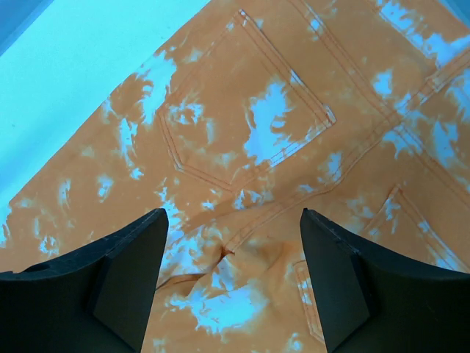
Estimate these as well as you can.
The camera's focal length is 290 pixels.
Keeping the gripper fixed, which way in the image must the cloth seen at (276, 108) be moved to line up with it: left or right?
left
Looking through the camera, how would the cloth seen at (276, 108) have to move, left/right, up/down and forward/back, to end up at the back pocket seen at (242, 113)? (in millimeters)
30 left / 2 down / 11 forward
